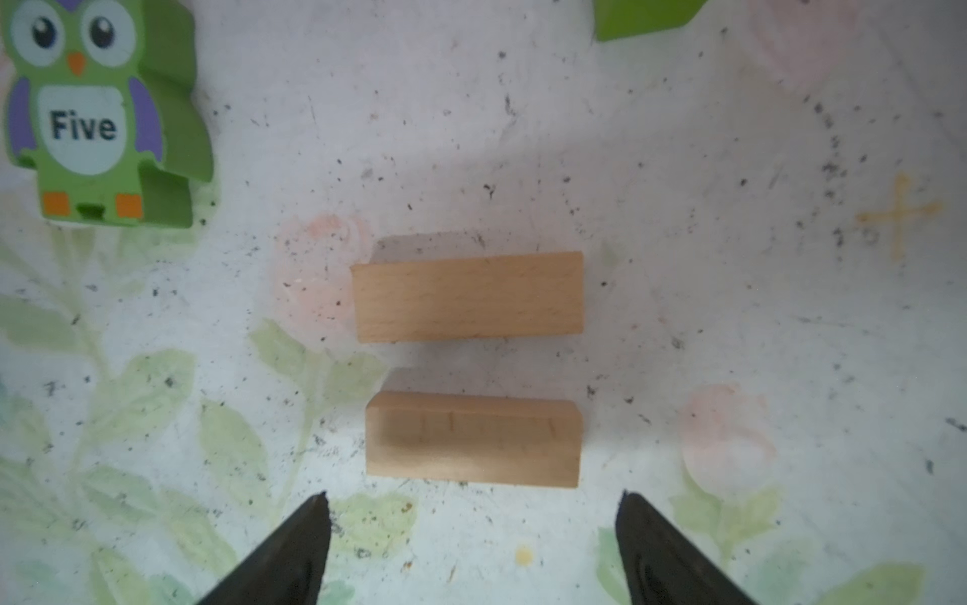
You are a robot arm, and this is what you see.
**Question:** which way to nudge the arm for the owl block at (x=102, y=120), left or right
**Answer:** left

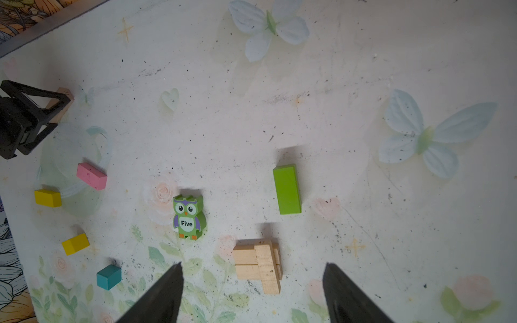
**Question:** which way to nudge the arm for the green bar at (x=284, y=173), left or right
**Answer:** right

